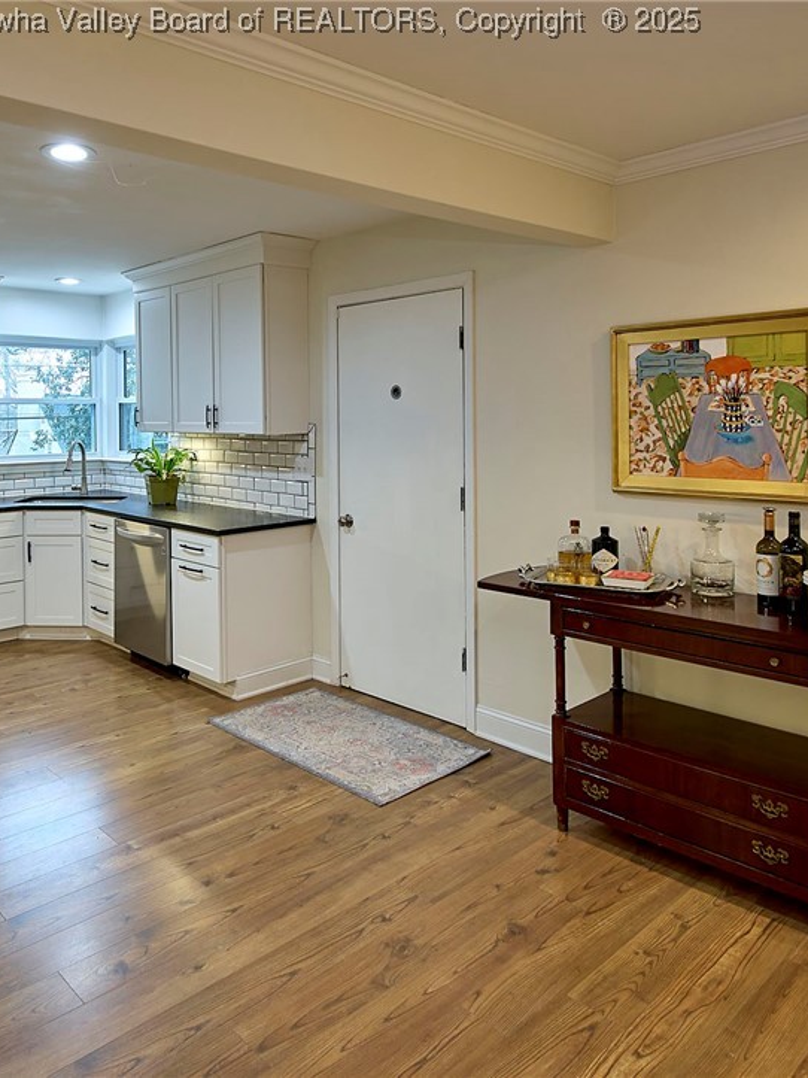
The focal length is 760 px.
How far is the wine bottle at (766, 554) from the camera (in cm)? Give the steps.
Edges: (768, 506), (767, 615)
Physical size ≈ 33.7 cm
Apparent size = √((768 - 767)² + (615 - 506)²) = 109 px
Depth = focal length × physical size / apparent size = 760 × 33.7 / 109 = 235.0 cm
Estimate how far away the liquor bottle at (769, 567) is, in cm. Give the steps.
Edges: (767, 506), (767, 615)
Physical size ≈ 33.5 cm
Apparent size = 615 - 506 = 109 px
Depth = focal length × physical size / apparent size = 760 × 33.5 / 109 = 233.6 cm
